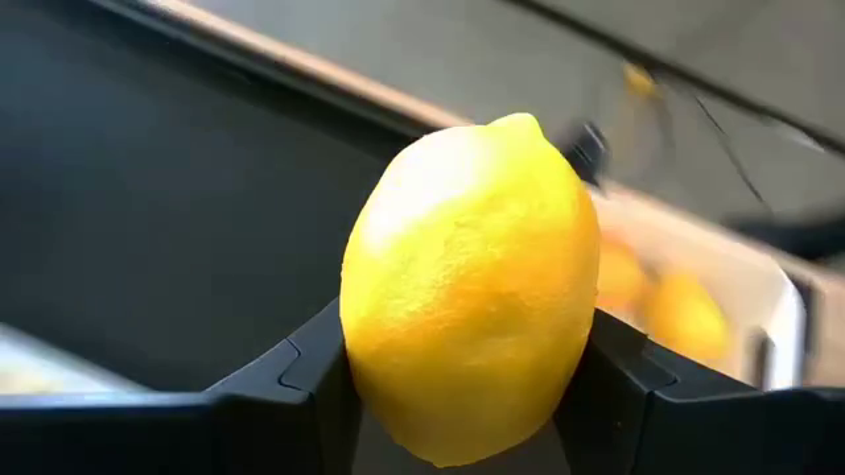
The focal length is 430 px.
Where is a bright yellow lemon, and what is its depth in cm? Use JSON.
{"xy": [465, 293], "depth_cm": 7.0}
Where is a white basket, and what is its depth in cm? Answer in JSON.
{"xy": [779, 310], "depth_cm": 31.3}
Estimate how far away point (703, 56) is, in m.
1.496
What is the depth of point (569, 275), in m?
0.071
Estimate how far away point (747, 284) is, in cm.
31.6
